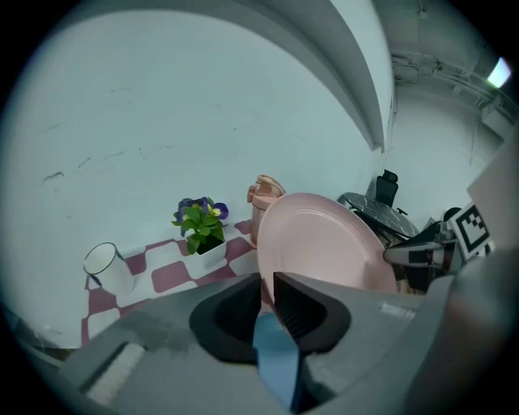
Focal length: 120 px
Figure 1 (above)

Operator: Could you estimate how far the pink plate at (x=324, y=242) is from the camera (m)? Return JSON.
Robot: {"estimate_m": 0.166}
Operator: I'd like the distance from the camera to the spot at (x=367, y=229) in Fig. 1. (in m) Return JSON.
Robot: {"estimate_m": 0.188}
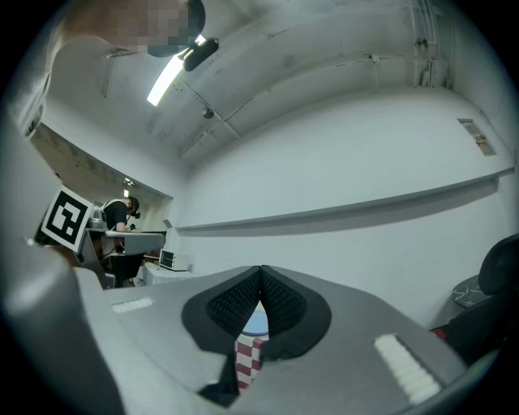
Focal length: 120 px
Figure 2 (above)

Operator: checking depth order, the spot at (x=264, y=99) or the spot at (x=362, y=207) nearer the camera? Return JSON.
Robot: {"estimate": "spot at (x=362, y=207)"}
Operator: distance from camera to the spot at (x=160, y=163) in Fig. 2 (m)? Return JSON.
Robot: {"estimate_m": 2.229}
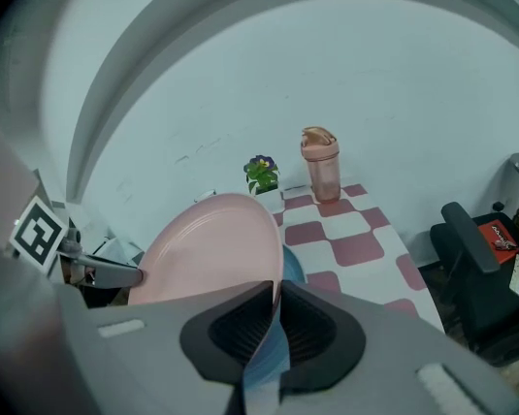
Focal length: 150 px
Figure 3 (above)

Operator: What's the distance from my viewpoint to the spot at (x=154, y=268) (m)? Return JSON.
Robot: {"estimate_m": 0.202}
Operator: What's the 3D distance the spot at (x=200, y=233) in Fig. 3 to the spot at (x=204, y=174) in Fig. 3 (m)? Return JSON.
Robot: {"estimate_m": 0.415}
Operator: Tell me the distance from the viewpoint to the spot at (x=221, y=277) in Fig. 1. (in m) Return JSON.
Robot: {"estimate_m": 0.234}
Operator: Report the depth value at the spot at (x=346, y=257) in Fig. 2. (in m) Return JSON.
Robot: {"estimate_m": 0.765}
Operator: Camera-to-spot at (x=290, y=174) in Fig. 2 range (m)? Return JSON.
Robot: {"estimate_m": 1.130}
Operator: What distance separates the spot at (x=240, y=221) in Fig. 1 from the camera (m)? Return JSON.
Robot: {"estimate_m": 0.420}
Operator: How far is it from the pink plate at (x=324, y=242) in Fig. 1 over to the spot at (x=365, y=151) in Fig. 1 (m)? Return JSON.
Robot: {"estimate_m": 1.667}
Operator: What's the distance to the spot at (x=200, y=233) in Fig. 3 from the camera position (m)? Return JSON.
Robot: {"estimate_m": 0.209}
